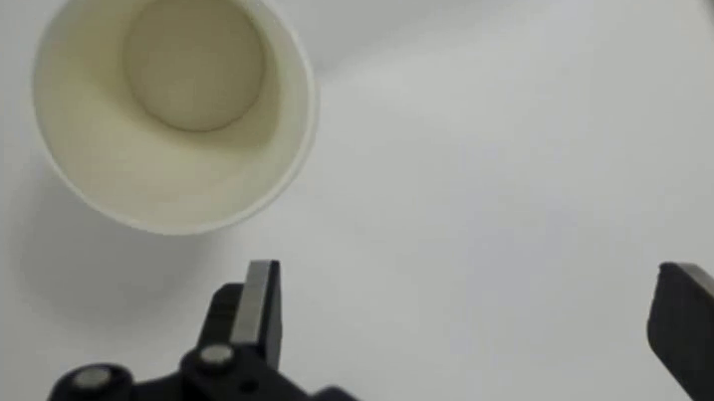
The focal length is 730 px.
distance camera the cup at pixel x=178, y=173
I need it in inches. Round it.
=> 10 in
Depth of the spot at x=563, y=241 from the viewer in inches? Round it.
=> 14 in
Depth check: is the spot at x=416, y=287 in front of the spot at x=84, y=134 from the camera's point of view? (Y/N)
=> N
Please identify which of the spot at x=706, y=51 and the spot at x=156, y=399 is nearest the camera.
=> the spot at x=156, y=399
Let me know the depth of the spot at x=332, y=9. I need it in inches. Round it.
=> 12 in
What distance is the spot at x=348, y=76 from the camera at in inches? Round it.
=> 12 in
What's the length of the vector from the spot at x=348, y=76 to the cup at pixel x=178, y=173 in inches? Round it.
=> 4 in
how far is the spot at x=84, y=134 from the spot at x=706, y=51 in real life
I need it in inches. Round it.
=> 11 in
